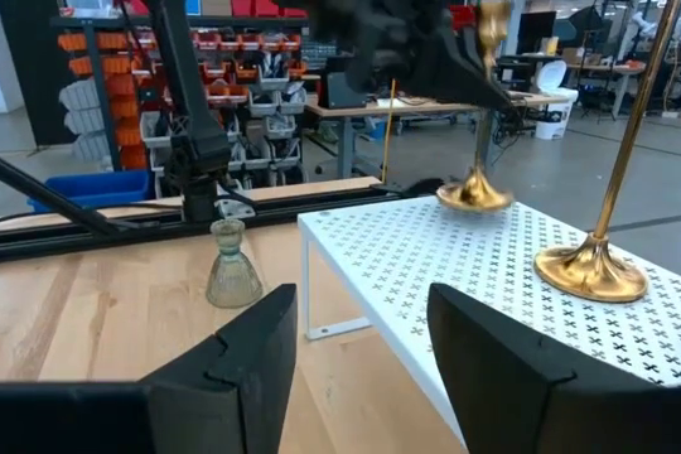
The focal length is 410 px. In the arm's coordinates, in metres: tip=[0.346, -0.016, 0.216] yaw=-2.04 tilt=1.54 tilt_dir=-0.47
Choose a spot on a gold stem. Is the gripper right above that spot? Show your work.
Gold stem: pixel (640, 112)
Spot straight below the gripper: below the image
Error right in the image ≈ 0.176 m
Error up in the image ≈ 0.149 m
Image right, in the arm's axes = (cos(yaw), sin(yaw)) = (cos(-2.04), sin(-2.04)) = (-0.452, -0.892)
Image up, in the arm's axes = (-sin(yaw), cos(yaw)) = (0.892, -0.452)
Move = error right * image right + error up * image up = 0.176 * (-0.452, -0.892) + 0.149 * (0.892, -0.452) = (0.053, -0.224) m
New position = tip + move = (0.346, -0.016) + (0.053, -0.224) = (0.399, -0.240) m
Length of the move = sqrt(0.053^2 + (-0.224)^2) = 0.230 m
Lined up (within 0.02 m)? 0.230 >= 0.02, so no
